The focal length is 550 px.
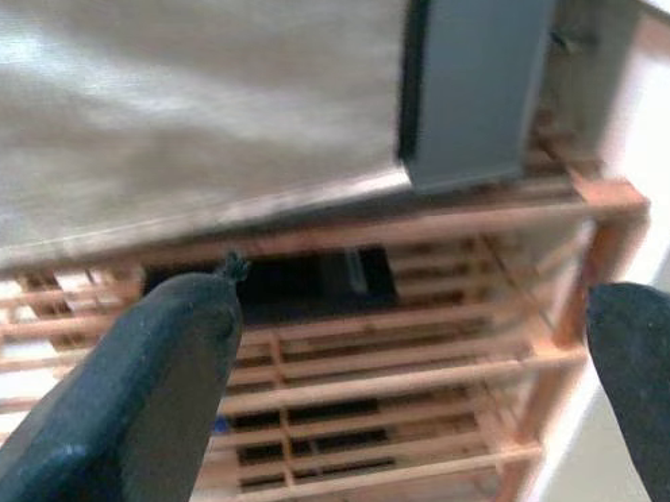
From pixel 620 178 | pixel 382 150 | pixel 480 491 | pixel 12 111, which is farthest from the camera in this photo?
pixel 480 491

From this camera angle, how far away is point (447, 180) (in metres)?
0.372

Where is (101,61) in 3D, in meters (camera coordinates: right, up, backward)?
(-0.111, 0.091, -0.267)

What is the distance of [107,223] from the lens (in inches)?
12.85

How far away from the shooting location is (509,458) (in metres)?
0.716

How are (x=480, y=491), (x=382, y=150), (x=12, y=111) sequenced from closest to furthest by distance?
1. (x=12, y=111)
2. (x=382, y=150)
3. (x=480, y=491)

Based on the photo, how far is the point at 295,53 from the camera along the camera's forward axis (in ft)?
0.933

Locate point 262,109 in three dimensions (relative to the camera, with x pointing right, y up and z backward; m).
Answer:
(-0.039, 0.077, -0.300)

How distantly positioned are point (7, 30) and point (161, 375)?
0.249 meters

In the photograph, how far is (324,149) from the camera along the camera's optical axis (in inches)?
12.84

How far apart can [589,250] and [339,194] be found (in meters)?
0.252

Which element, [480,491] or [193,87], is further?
[480,491]

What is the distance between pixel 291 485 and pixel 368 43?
0.581 metres

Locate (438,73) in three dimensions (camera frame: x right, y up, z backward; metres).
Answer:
(0.061, 0.105, -0.319)

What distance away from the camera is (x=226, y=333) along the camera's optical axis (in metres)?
0.095

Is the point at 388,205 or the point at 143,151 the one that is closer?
the point at 143,151

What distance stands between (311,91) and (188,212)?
10.3 cm

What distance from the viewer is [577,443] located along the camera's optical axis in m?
0.652

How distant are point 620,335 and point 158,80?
25.3cm

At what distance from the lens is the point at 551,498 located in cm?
76.5

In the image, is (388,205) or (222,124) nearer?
(222,124)

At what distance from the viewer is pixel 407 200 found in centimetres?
38.6

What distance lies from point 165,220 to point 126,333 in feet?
0.893
